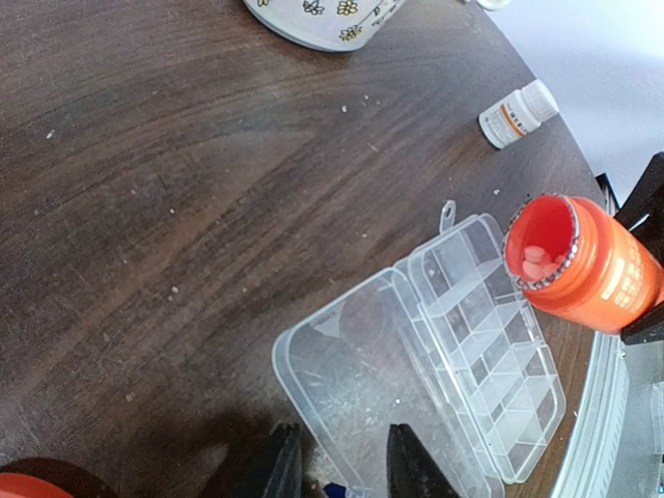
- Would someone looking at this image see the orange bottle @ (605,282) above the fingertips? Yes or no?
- yes
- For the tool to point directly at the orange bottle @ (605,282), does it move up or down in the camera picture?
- up
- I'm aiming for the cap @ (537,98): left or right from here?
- right
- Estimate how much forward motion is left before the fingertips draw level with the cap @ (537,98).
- 6.6 inches
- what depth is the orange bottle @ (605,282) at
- 4.3 inches
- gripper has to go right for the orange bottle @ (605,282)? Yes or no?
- yes
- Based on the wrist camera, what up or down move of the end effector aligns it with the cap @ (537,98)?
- up: 4.2 inches
